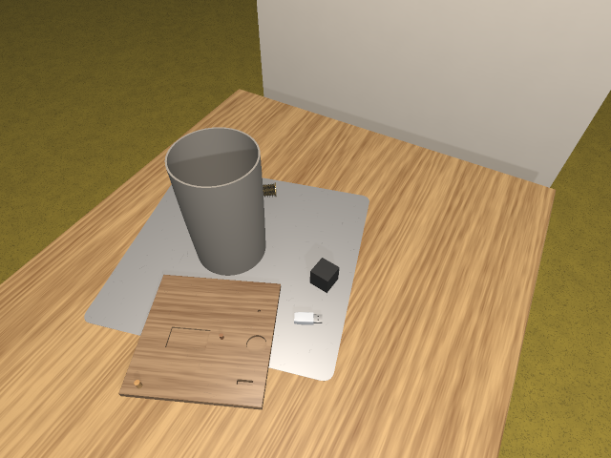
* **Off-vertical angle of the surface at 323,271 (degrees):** 89
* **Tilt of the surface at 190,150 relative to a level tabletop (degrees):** 89
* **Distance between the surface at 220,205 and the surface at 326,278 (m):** 0.18
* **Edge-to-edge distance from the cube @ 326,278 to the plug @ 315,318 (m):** 0.04
